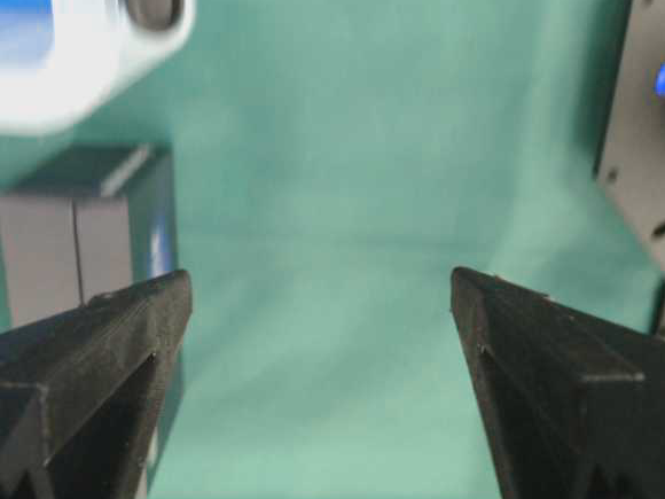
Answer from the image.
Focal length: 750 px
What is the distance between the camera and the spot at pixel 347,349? 41.1 cm
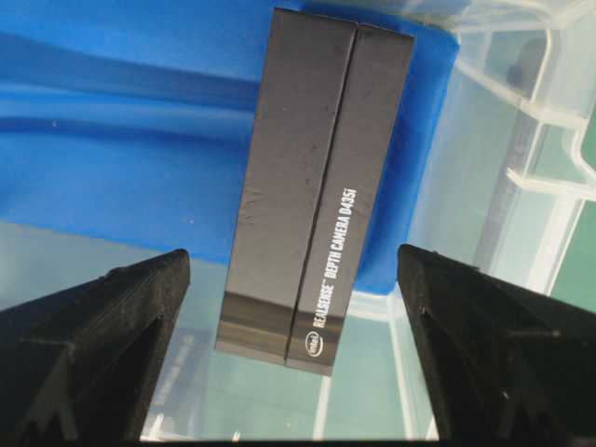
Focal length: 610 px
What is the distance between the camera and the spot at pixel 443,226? 29.3 cm
